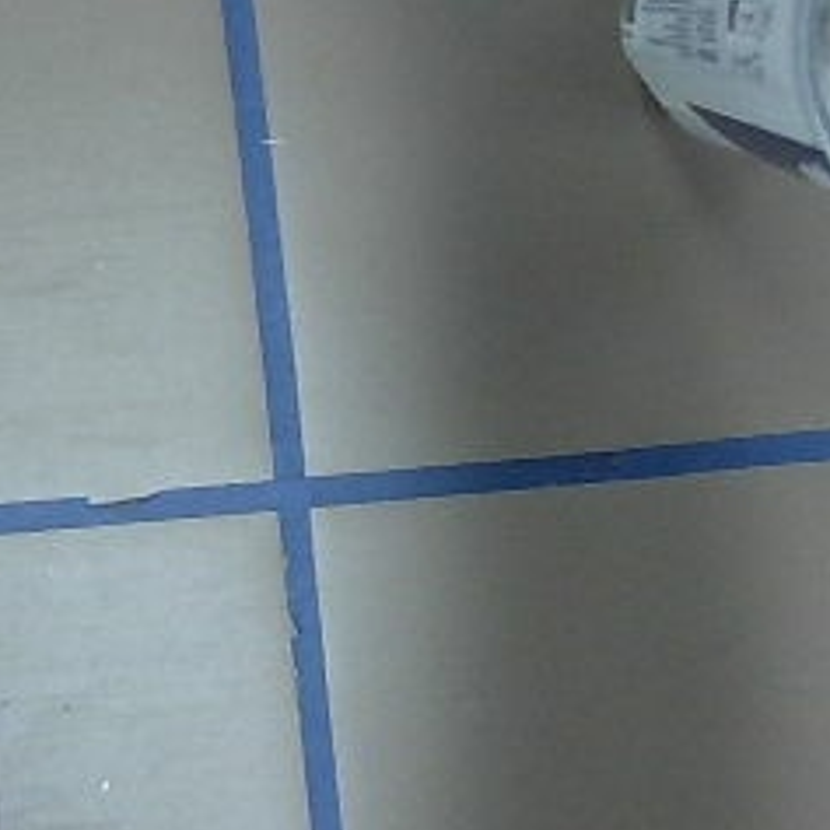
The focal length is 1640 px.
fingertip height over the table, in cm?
34
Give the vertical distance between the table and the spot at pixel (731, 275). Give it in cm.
0
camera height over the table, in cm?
49
